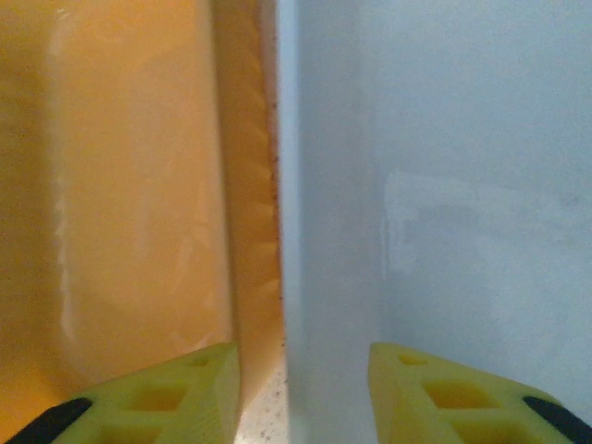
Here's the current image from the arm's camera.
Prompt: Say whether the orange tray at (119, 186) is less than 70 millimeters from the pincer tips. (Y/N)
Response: N

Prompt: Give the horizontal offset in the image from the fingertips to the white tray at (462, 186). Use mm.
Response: right by 62 millimeters

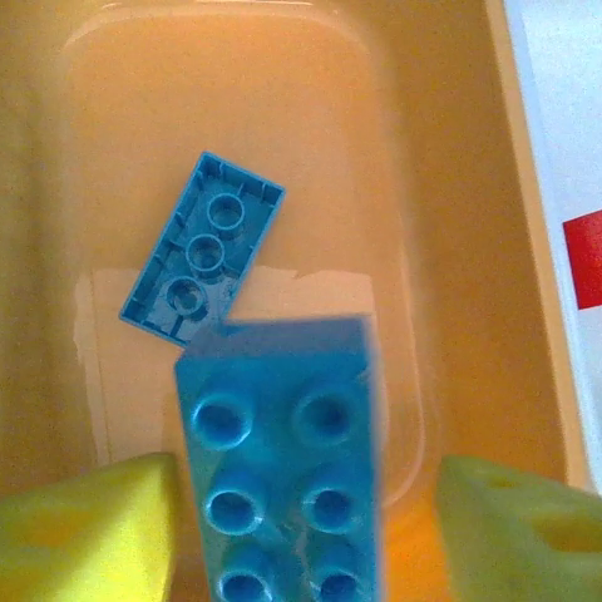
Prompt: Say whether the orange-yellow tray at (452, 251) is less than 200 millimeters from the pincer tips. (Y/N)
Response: Y

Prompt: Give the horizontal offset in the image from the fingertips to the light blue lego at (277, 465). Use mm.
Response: left by 5 millimeters

